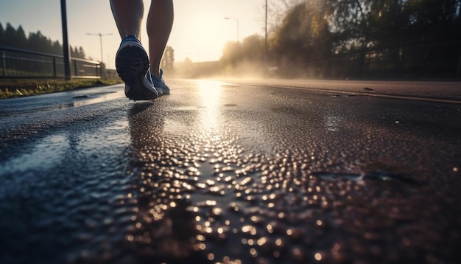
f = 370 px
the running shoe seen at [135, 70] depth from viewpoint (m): 1.55
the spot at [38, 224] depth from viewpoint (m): 0.58
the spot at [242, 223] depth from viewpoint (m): 0.58
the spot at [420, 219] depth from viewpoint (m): 0.59
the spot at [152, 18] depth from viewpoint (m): 2.03
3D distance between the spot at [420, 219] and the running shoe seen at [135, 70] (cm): 125
